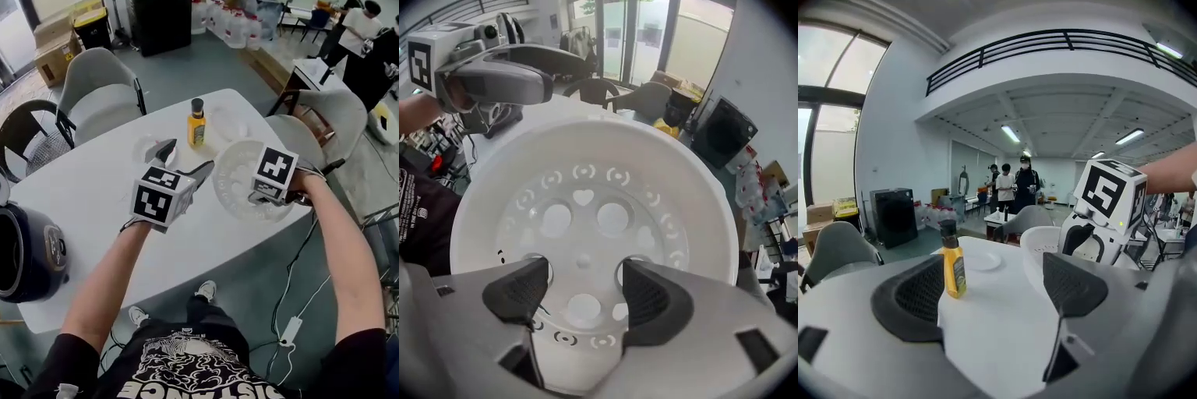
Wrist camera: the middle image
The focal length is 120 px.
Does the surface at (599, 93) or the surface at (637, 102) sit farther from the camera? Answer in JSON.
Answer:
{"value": "surface at (599, 93)"}
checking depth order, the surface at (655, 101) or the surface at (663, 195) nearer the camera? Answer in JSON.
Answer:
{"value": "surface at (663, 195)"}
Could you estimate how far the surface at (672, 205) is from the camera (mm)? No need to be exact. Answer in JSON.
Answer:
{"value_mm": 282}
